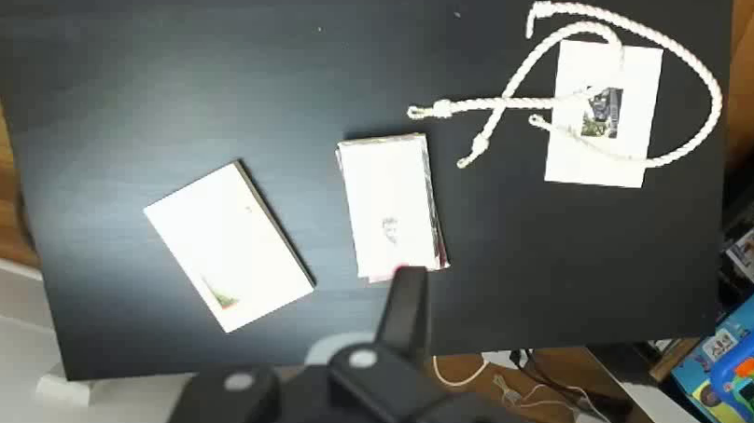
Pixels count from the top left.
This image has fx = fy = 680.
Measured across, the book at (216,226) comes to 14.1 cm.
